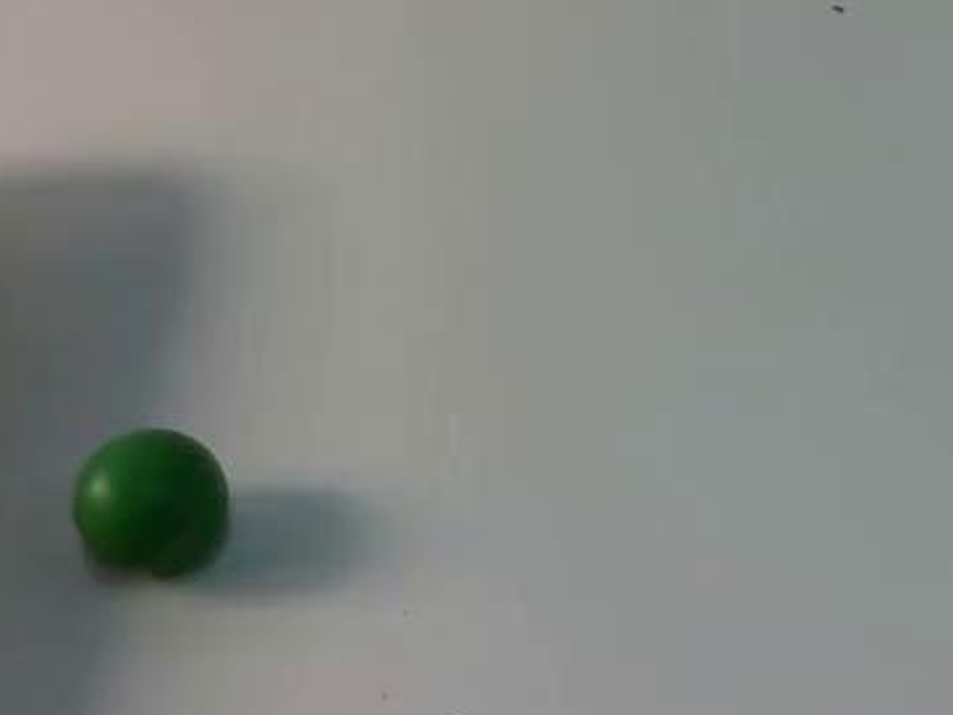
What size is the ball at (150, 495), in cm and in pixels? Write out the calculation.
Actual size ≈ 4.3 cm
Edge pixels: (150, 428), (150, 574)
Size in the image = 574 − 428 = 146 px
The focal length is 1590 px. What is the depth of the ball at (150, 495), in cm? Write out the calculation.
Distance from the camera = focal length × actual size / size in the image = 1590 × 4.3 / 146 = 46.8 cm
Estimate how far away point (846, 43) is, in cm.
64.7
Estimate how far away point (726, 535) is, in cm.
48.1
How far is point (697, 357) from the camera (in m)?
0.532
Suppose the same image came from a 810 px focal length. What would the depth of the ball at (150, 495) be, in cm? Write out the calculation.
Distance from the camera = focal length × actual size / size in the image = 810 × 4.3 / 146 = 23.9 cm
